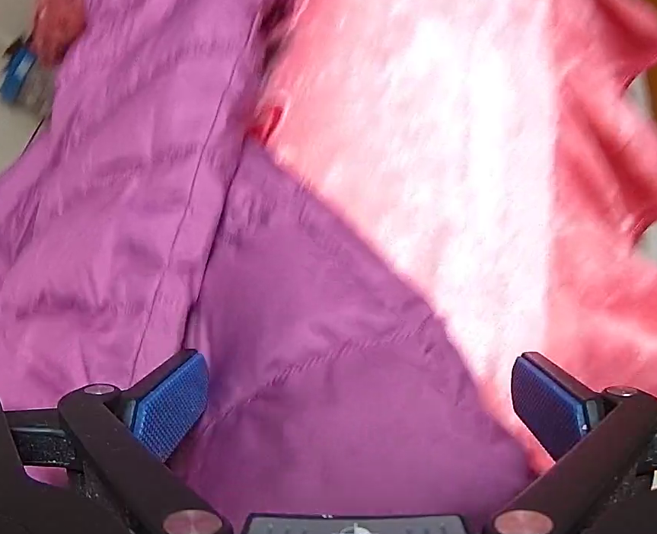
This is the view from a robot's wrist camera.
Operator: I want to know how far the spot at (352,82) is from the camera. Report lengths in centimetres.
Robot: Approximately 26.9 centimetres
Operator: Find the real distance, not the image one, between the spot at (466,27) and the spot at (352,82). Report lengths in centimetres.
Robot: Approximately 8.9 centimetres
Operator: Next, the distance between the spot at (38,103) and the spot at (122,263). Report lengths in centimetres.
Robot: Approximately 260.3 centimetres
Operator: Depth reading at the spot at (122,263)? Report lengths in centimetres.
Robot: Approximately 19.8 centimetres
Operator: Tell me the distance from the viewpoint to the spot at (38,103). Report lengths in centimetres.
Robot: Approximately 233.0 centimetres
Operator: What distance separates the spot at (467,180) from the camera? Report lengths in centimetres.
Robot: Approximately 25.5 centimetres
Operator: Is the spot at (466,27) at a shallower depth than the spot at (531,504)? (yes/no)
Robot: No
